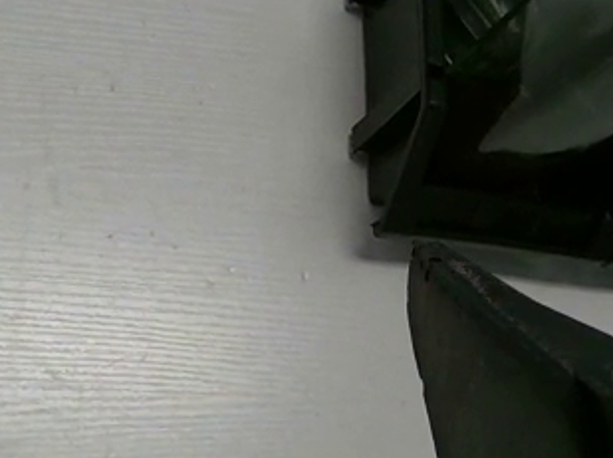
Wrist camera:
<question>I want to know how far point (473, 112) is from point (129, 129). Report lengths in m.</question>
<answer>0.154 m</answer>
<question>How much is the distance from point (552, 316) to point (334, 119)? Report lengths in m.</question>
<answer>0.299 m</answer>
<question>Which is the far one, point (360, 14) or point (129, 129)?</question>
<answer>point (360, 14)</answer>
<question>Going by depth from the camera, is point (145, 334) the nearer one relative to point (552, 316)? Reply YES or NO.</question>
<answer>NO</answer>
